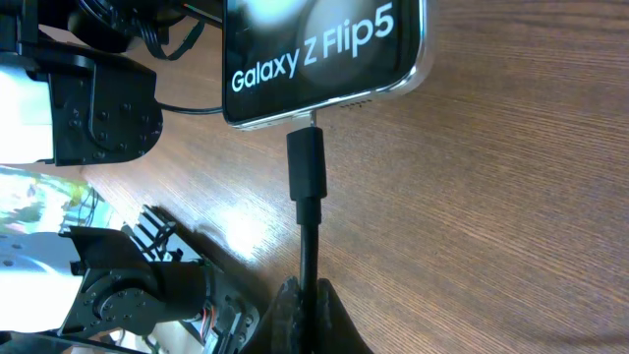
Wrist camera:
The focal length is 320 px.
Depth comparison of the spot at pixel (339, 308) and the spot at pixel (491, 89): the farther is the spot at pixel (491, 89).
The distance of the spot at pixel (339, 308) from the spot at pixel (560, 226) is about 22.0cm.
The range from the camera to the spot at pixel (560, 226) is 21.8cm.
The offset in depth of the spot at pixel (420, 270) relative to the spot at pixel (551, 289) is 5.1cm.
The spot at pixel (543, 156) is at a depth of 23.3cm.
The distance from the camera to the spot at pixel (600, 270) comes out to 20.3cm.
